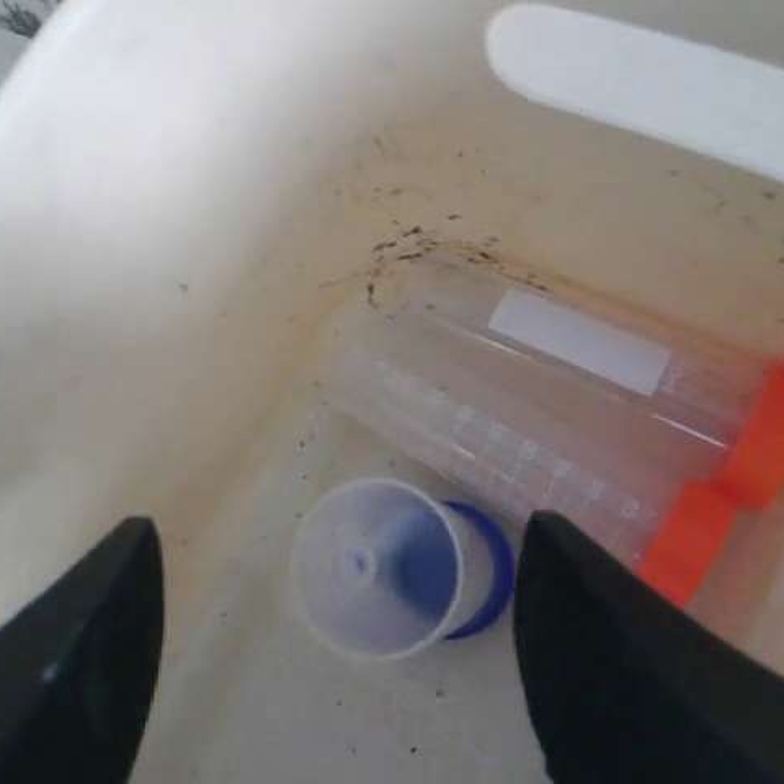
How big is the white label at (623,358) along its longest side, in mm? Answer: 49 mm
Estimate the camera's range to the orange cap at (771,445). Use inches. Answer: 7.7 in
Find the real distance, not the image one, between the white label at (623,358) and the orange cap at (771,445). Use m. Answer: 0.044 m
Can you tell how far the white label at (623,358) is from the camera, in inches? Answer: 8.9 in
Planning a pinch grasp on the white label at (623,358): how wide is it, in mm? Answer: 15 mm
